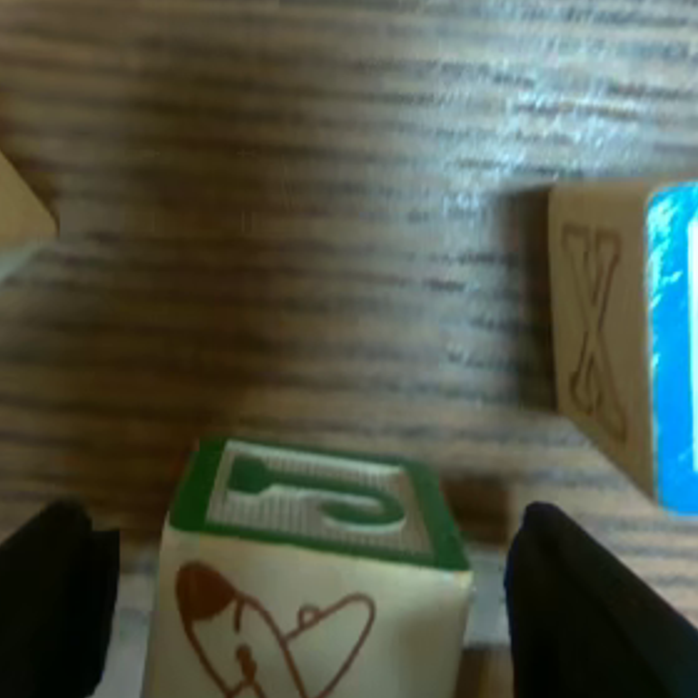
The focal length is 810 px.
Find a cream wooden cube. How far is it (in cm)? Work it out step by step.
Pixel: (315, 577)
Edge pixels: (161, 570), (467, 608)
Size in pixels = √((467 − 161)² + (608 − 570)²) = 308 px
Physical size ≈ 2.9 cm
Depth = focal length × physical size ÷ size in pixels = 810 × 2.9 ÷ 308 = 7.6 cm
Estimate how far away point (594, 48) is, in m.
0.099
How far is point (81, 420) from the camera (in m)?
0.106
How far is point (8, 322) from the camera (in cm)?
10.5
